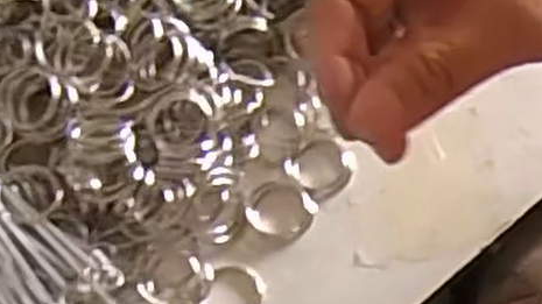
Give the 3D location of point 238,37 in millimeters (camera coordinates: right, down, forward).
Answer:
(-13, -47, 393)

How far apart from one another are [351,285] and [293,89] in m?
0.089

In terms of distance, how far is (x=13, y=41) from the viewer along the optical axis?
1.277 ft

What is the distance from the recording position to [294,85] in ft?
1.290

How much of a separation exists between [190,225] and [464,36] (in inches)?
5.82

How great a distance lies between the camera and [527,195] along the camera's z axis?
1.218ft

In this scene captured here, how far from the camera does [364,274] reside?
35.6 centimetres

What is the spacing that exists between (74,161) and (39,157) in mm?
32

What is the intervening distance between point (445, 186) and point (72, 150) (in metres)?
0.148

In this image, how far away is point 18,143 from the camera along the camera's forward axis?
37.3cm

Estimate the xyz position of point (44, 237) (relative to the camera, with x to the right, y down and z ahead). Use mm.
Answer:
(-84, 32, 347)

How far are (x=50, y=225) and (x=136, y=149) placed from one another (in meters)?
0.045

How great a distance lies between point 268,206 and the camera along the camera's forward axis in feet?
1.210

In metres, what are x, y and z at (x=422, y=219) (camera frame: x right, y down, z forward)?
(0.061, 0.027, 0.367)

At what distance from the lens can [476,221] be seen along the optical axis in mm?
365

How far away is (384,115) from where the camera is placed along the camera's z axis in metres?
0.263

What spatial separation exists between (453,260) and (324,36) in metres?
0.129

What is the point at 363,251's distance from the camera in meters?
0.361
